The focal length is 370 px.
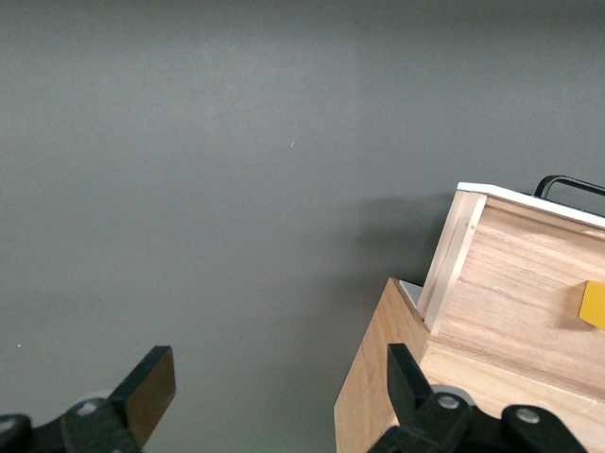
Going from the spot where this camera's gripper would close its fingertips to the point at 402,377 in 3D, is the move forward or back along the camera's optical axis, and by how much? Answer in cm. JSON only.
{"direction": "back", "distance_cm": 3.8}

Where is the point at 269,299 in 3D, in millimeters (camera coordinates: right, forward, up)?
(-58, 596, -112)

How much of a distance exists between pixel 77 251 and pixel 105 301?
0.093 meters

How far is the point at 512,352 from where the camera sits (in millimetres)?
463

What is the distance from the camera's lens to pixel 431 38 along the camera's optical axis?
1.649ft

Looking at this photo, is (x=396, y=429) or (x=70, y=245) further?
(x=70, y=245)

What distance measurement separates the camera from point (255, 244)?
1.891 feet

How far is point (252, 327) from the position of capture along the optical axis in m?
0.608

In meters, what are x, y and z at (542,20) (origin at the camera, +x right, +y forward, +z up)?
(0.321, 0.493, 0.286)

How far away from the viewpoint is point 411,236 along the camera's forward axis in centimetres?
56.6

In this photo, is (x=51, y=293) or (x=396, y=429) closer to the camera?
(x=396, y=429)

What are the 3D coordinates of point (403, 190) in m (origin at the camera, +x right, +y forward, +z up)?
(0.147, 0.550, 0.061)

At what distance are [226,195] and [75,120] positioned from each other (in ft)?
0.820

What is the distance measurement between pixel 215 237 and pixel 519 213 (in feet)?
1.373

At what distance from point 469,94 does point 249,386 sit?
58.2 centimetres

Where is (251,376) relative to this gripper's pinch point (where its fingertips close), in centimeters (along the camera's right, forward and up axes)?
(-8.2, 46.5, -18.9)

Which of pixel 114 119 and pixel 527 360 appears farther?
pixel 114 119

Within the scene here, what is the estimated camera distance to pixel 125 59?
521mm

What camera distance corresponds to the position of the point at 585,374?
46.4 cm

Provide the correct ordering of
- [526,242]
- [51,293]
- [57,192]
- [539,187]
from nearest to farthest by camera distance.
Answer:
1. [539,187]
2. [526,242]
3. [57,192]
4. [51,293]

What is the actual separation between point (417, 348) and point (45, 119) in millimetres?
606

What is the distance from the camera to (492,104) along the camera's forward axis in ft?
1.702

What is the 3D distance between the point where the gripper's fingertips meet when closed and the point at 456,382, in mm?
293

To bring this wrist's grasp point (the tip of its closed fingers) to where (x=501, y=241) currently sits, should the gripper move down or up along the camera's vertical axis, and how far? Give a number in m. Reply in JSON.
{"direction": "up", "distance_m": 0.049}

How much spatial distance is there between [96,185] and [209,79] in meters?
0.239

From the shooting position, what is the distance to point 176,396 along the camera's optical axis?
64.3 cm

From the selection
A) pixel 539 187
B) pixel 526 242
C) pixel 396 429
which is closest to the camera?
pixel 396 429
